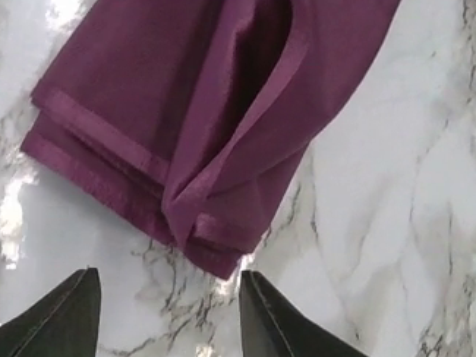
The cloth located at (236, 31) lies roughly 10.1 centimeters from the fingertips.
